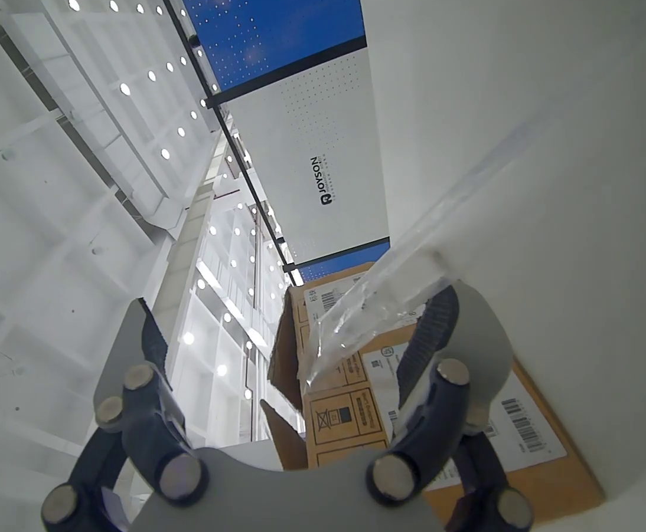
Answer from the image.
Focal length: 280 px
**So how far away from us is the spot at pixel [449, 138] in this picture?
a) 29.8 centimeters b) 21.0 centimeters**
b

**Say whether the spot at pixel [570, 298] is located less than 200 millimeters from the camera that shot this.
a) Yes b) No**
a

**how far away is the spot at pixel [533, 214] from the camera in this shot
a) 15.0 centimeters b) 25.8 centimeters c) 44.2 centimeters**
a

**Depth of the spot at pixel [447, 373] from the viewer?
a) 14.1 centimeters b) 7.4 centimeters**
b

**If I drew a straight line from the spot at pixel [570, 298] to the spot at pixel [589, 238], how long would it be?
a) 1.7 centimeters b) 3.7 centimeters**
b

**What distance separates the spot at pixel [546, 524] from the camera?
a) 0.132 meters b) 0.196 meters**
a

